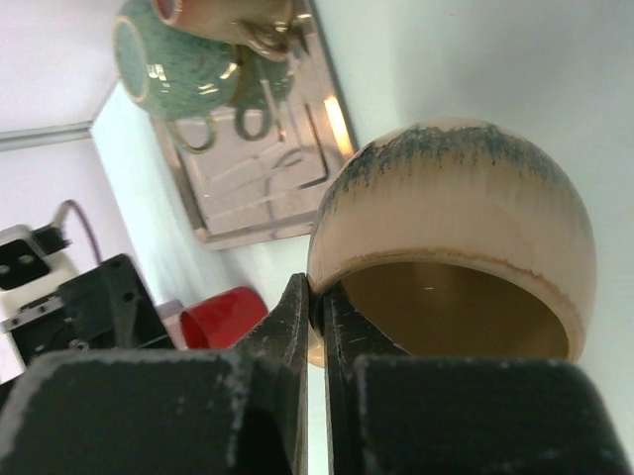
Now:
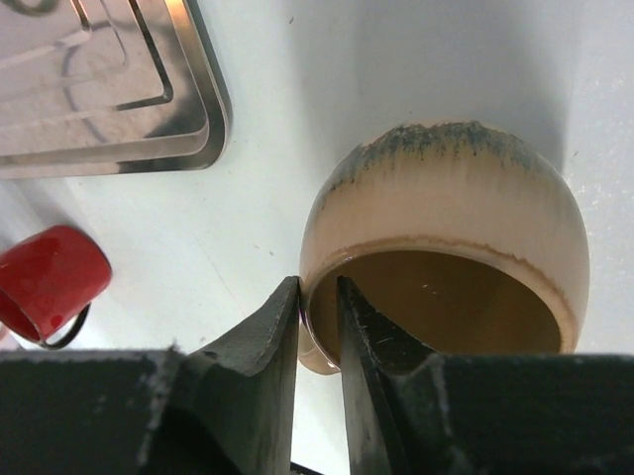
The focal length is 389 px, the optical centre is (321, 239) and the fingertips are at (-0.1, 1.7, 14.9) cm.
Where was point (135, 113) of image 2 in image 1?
[303, 192]
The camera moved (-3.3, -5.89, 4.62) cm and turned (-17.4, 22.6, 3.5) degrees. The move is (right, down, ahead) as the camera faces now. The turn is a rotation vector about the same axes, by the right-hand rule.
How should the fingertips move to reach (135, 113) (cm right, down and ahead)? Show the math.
Match in image 1: (303, 192)
Lens distortion: small
With the camera's turn undone = (303, 192) rotated by (17.4, -22.6, -3.5) degrees = (118, 56)
Disparity in y = 56 - 113 = -57 px
Pixels from centre = 56 - 239 = -183 px
Depth = (focal length * move down - pixels from centre * move ahead) / disparity = (389 * (-5.89) - (-183) * 4.62) / (-57) = (-2291.21 - (-845.46)) / (-57) = -1445.75 / (-57) = 25.4 cm
Right of the camera ≈ -12.3 cm
Down from the camera ≈ -8.3 cm
Offset = (right, down, depth) - fingertips = (-12.3, -8.3, 25.4) - (-0.1, 1.7, 14.9) = (-12.2, -10.0, 10.5) cm
Between the fingers? no
